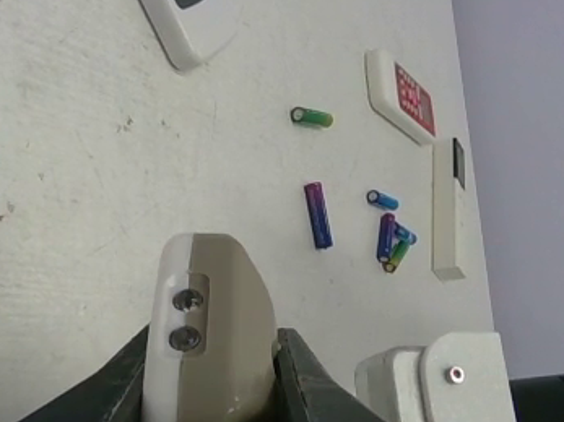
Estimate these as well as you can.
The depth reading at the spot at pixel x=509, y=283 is 81.6 centimetres.
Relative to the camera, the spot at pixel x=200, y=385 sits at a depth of 9.6 centimetres.
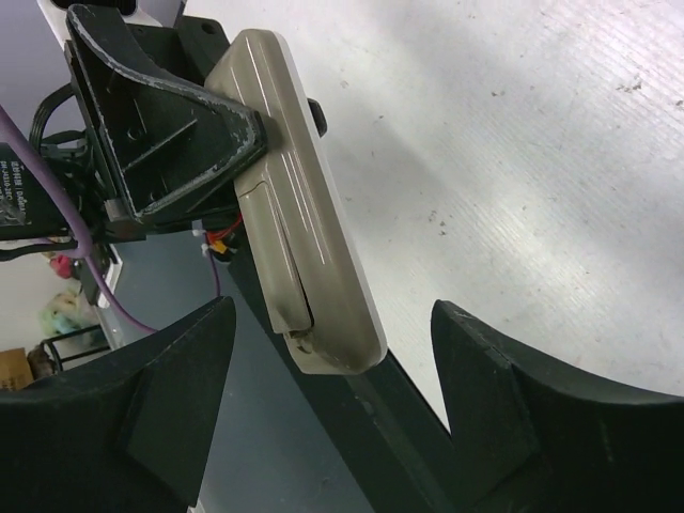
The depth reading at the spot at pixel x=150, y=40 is 21.1 centimetres.
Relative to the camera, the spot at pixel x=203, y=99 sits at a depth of 15.4 centimetres.
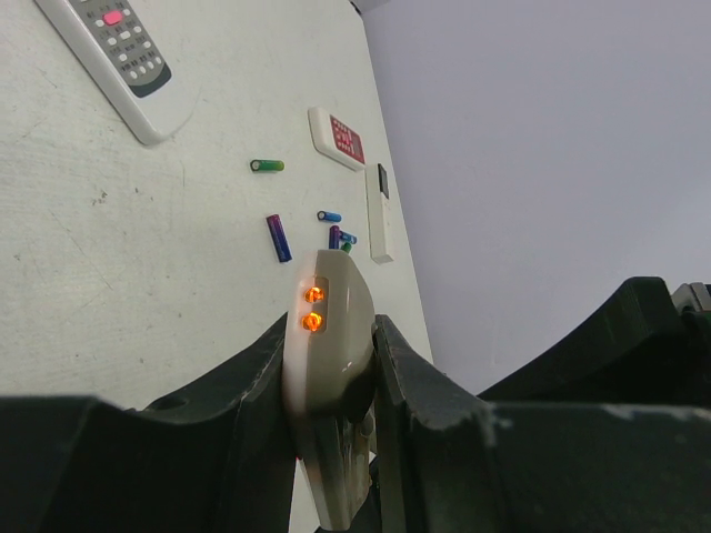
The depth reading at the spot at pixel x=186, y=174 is 30.2 centimetres.
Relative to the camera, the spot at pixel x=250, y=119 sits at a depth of 39.3 centimetres.
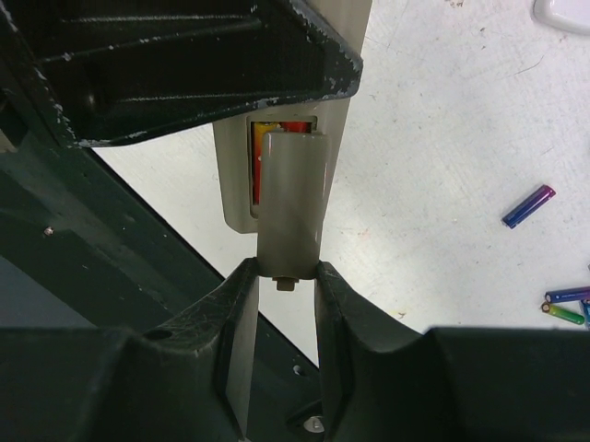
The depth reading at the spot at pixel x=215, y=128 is 12.8 centimetres.
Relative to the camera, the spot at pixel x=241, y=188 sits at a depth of 14.6 centimetres.
